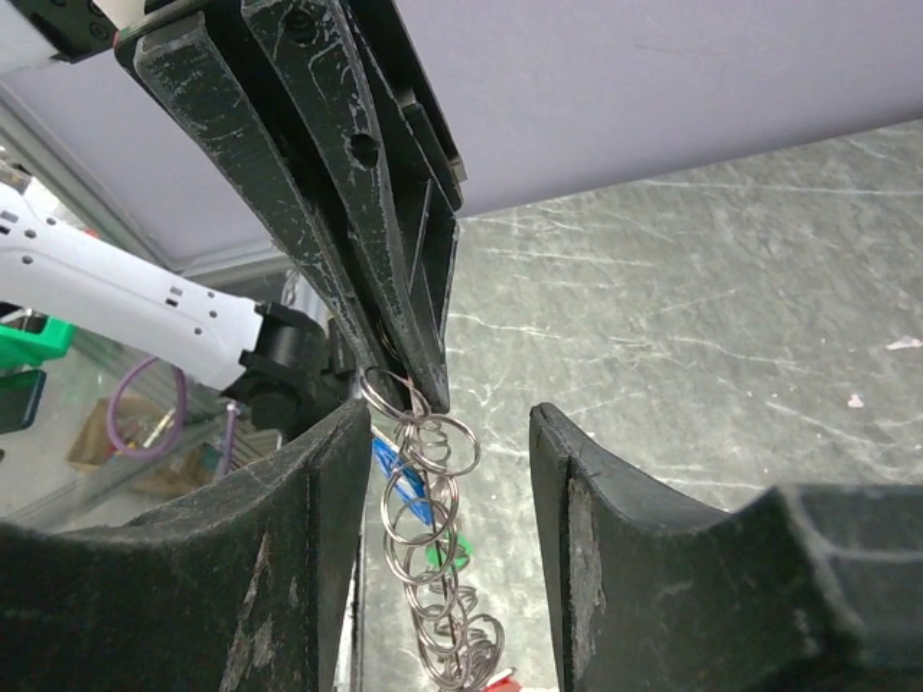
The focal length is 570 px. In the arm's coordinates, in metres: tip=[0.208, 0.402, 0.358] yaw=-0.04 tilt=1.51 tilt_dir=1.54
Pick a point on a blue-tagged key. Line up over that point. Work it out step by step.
Blue-tagged key: pixel (411, 489)
Where the gripper would land: (565, 627)
Gap right in the image ≈ -0.020 m
Gap up in the image ≈ -0.013 m, after correcting for the viewing angle (in raw pixels, the point is above the landing spot)
Image right, in the arm's axes = (cos(yaw), sin(yaw)) = (cos(-0.04), sin(-0.04)) = (0.999, -0.040)
Image up, in the arm's axes = (-sin(yaw), cos(yaw)) = (0.040, 0.999)
Move = gap right × image right + gap up × image up = -0.020 × (0.999, -0.040) + (-0.013) × (0.040, 0.999) = (-0.021, -0.012) m
Goal = tip + move = (0.208, 0.402) + (-0.021, -0.012) = (0.187, 0.390) m
Length of the move = √((-0.021)² + (-0.012)²) = 0.024 m
Lined up to begin with (within 0.02 m)? 0.024 ≥ 0.02, so no
